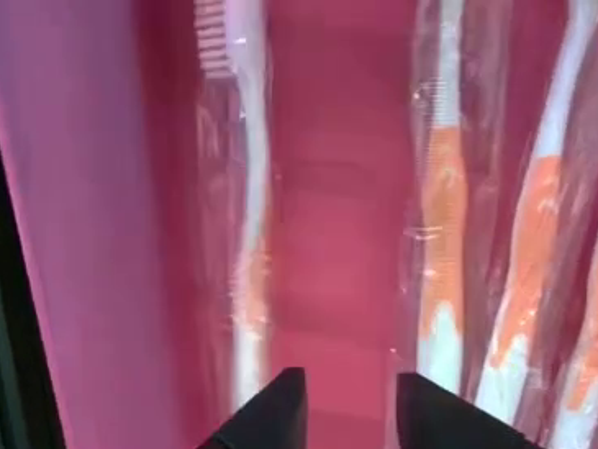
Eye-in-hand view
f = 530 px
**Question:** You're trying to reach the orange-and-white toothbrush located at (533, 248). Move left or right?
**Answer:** right

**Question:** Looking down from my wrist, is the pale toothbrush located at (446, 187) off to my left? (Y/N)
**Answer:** N

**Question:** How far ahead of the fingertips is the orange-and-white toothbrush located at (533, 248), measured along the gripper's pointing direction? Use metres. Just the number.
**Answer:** 0.045

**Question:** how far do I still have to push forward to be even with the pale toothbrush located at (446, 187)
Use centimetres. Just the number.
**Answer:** 4.8

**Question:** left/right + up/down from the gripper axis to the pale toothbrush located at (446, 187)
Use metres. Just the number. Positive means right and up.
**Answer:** 0.028, 0.035

